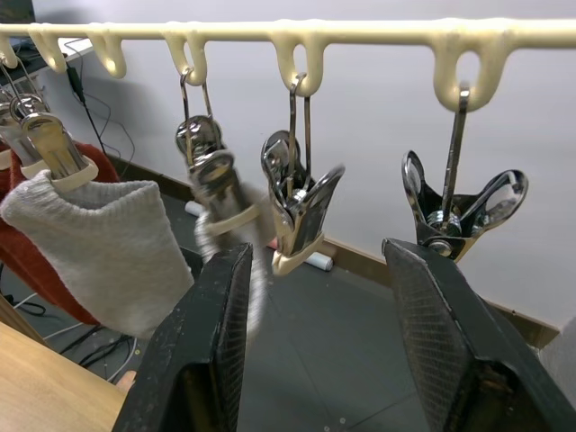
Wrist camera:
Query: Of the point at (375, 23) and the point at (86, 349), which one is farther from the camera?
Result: The point at (86, 349).
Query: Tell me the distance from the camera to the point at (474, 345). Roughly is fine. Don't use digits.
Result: Sixty-one millimetres.
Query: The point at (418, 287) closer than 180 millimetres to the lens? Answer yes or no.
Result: Yes.
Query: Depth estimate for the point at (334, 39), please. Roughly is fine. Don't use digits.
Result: One hundred thirty-one millimetres.
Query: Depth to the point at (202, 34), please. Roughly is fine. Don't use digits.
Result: One hundred fifty-eight millimetres.
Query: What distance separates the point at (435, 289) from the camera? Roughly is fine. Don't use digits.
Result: Seventy-two millimetres.
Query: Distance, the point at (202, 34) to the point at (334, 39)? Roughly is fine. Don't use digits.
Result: Sixty-five millimetres.
